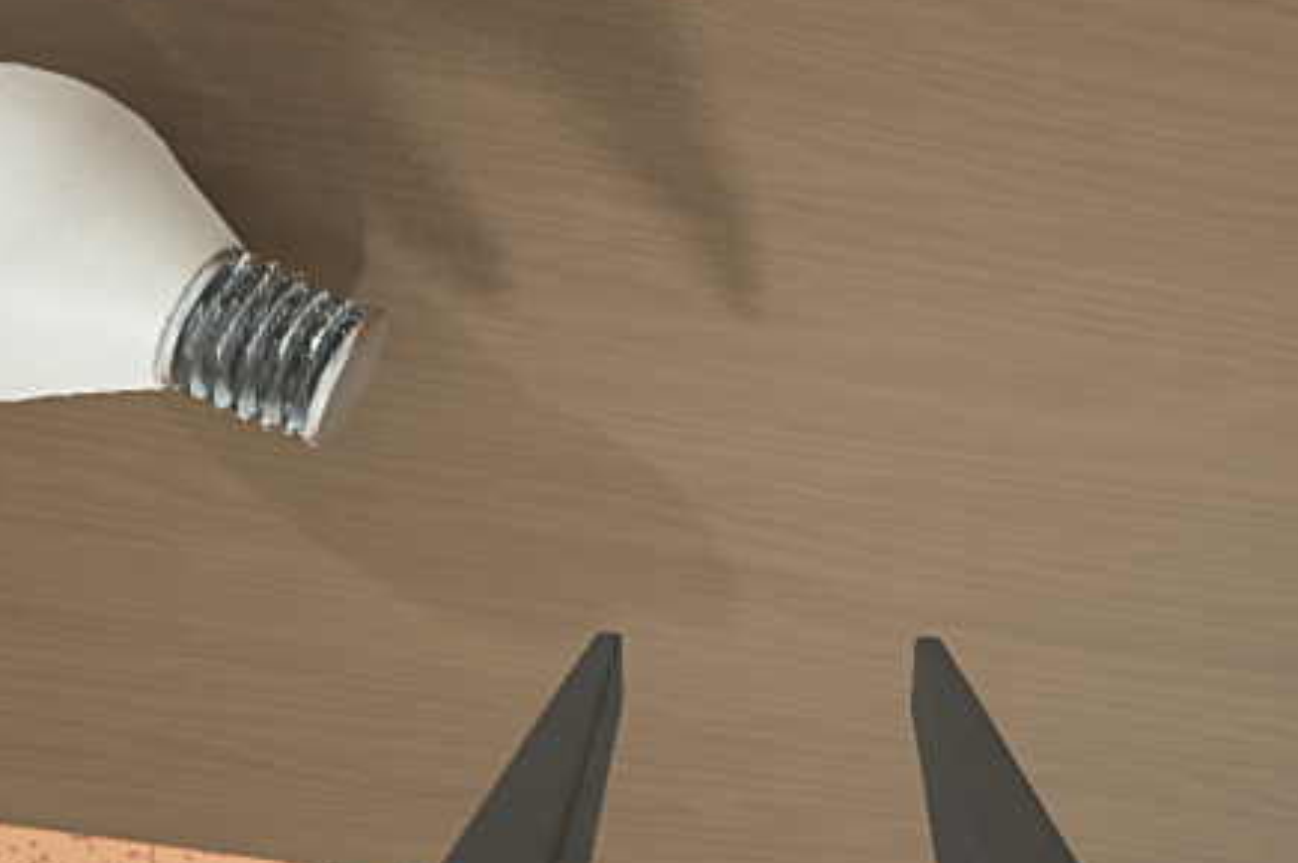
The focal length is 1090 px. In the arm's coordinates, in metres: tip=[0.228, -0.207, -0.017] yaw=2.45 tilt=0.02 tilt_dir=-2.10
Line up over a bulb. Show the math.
Bulb: at (69, 260)
Where the gripper would land: (773, 481)
Offset right in the picture ≈ -0.101 m
Offset up in the picture ≈ 0.055 m
Picture right, in the arm's axes = (cos(yaw), sin(yaw)) = (cos(2.45), sin(2.45)) = (-0.770, 0.638)
Picture up, in the arm's axes = (-sin(yaw), cos(yaw)) = (-0.638, -0.770)
Move = offset right · picture right + offset up · picture up = -0.101 · (-0.770, 0.638) + 0.055 · (-0.638, -0.770) = (0.043, -0.107) m
Goal = tip + move = (0.228, -0.207) + (0.043, -0.107) = (0.271, -0.314) m
Distance to move = √(0.043² + (-0.107)²) = 0.115 m
Lined up before moving (within 0.02 m)? 0.115 ≥ 0.02, so no
